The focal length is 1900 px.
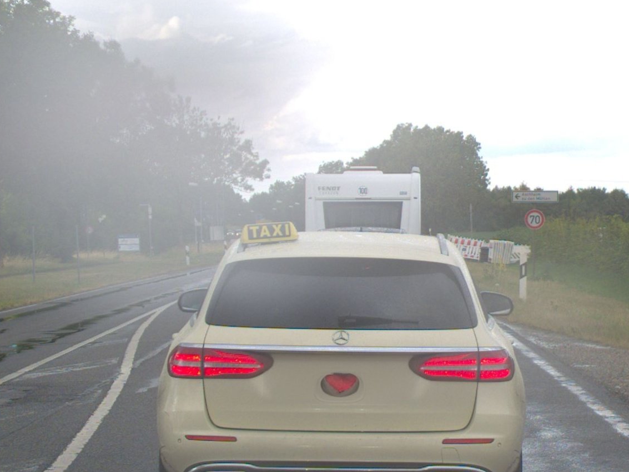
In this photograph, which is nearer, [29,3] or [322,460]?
[322,460]

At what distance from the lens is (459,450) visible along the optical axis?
838 cm

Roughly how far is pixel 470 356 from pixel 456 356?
0.06 m

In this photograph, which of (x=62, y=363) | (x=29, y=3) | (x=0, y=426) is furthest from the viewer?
(x=29, y=3)

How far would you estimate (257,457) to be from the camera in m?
8.61

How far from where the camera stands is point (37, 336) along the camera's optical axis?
27411 mm

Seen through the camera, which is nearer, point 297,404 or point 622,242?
point 297,404

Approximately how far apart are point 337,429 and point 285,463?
0.28 m

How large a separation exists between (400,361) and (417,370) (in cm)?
9

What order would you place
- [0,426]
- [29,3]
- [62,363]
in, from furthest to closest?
[29,3], [62,363], [0,426]

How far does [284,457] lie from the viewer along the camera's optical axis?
28.2 feet

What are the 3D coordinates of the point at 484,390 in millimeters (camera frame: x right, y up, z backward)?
(773, -697, -8632)

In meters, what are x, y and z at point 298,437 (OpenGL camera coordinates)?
(-0.07, -0.91, -8.67)

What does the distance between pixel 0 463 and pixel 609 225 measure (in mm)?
53602

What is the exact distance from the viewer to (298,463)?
339 inches

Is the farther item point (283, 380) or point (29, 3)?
point (29, 3)

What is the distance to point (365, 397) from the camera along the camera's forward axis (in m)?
8.69

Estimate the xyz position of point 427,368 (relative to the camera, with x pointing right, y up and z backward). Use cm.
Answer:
(52, -60, -864)

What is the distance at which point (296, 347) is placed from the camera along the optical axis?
28.5ft

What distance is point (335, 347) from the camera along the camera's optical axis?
864cm

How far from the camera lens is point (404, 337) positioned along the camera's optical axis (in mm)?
8695

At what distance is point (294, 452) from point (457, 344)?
0.89m

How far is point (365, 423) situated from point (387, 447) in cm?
15
